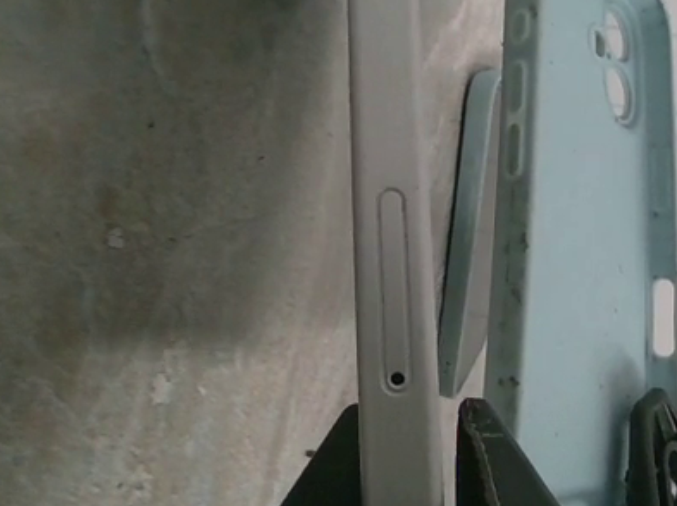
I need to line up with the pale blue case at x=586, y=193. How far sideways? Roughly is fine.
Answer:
Right 4cm.
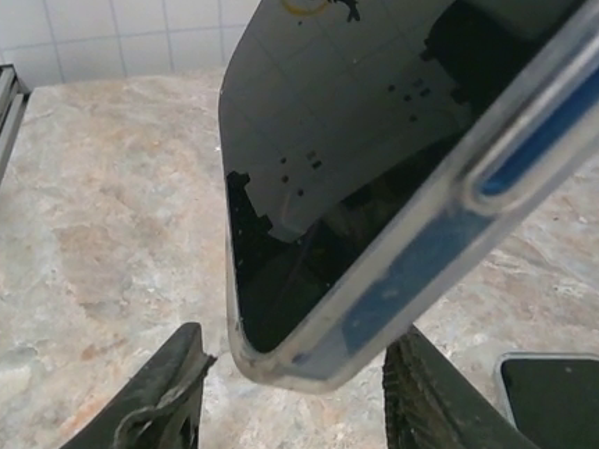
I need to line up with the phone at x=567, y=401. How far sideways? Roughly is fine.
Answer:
Right 16cm.
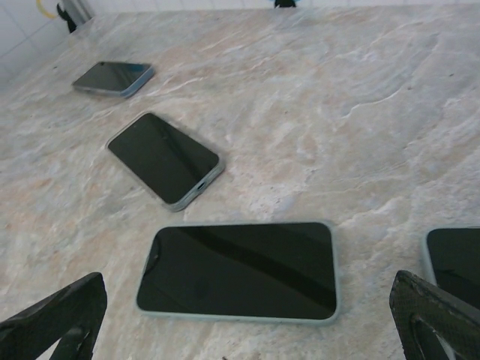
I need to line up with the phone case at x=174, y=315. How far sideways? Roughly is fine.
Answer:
Left 5cm.
